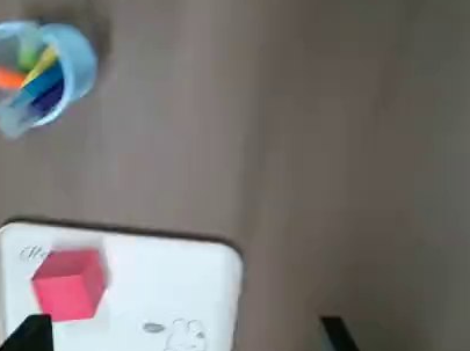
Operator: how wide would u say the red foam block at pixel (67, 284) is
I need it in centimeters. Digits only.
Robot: 9.0
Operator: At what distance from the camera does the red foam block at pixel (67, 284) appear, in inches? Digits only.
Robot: 19.9
